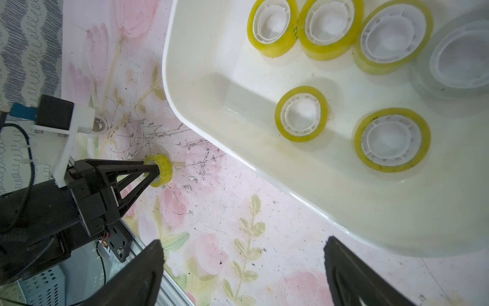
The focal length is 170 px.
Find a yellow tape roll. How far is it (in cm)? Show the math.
Position in the image: (272, 20)
Edge pixels: (247, 28), (296, 28)
Apparent size = 296 - 247 = 49 px
Physical size: about 4.7 cm
Depth = focal length * physical size / apparent size = 170 * 4.7 / 49 = 16.3 cm
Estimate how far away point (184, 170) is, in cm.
26.1
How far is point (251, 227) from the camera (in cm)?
21.8
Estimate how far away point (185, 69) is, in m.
0.181
